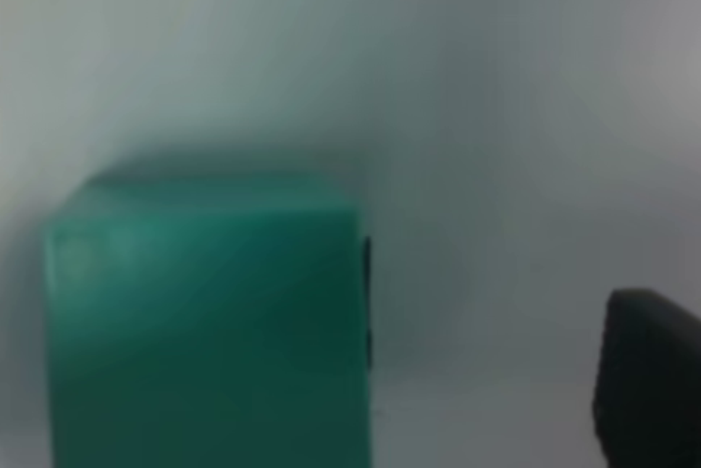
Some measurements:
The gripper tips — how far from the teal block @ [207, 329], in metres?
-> 0.017 metres
